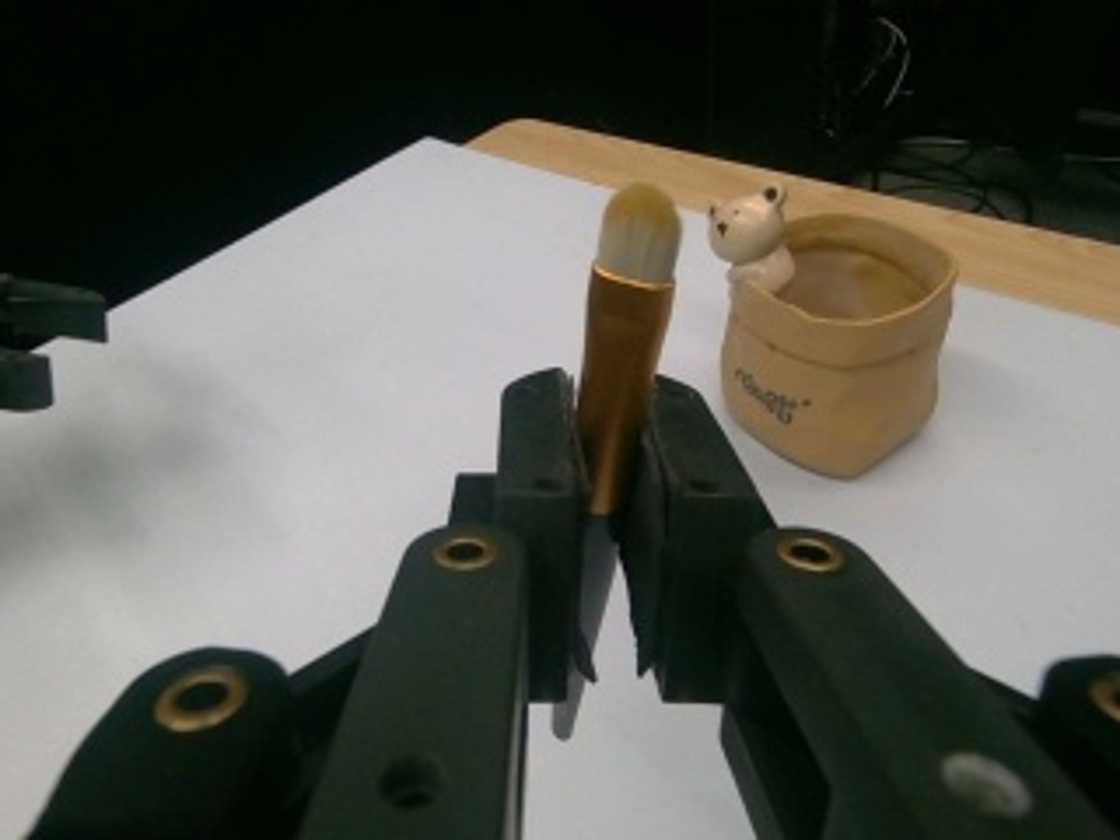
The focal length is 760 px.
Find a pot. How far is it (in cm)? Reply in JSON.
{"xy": [841, 344], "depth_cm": 25.5}
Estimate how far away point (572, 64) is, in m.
1.51
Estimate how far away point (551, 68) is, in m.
1.51
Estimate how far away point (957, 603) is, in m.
0.25
